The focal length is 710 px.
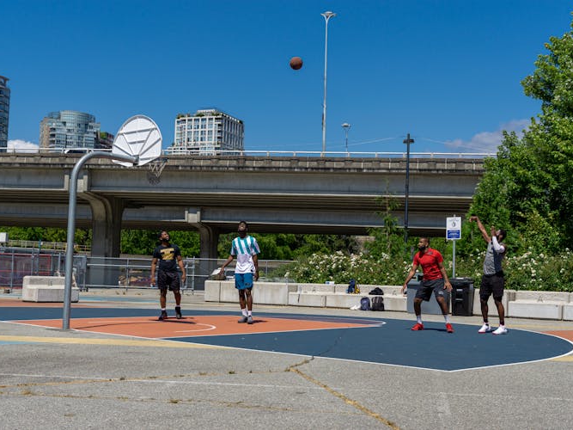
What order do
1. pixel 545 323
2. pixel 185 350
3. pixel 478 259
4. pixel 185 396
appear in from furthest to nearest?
pixel 478 259
pixel 545 323
pixel 185 350
pixel 185 396

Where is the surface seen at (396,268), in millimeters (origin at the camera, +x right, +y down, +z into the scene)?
(3955, 1931, 25497)

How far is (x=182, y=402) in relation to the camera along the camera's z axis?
613 centimetres

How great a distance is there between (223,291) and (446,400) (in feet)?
62.1

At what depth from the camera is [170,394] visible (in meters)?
6.47

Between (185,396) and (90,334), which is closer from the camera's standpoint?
(185,396)

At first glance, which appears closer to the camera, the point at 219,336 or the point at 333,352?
the point at 333,352

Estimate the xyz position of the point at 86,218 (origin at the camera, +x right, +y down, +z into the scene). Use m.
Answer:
(-17.09, 0.26, 61.00)

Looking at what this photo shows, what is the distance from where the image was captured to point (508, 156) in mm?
38792

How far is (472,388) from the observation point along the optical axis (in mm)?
7175

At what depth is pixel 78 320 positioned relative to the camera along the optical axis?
1473 cm

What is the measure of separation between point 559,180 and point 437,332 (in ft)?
71.1

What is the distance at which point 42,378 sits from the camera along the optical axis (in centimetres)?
718

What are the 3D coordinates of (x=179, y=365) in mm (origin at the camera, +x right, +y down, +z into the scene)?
(-1235, 1748, 8265)

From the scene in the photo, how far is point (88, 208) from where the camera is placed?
6077 centimetres

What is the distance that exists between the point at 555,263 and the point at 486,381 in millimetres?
15486

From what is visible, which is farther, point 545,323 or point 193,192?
point 193,192

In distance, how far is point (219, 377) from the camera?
295 inches

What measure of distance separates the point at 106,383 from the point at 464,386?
3.60m

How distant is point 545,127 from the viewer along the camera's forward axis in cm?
3189

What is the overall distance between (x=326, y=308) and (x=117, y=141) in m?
10.6

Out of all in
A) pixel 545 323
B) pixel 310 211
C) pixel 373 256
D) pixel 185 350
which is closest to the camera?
pixel 185 350

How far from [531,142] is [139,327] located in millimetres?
24618
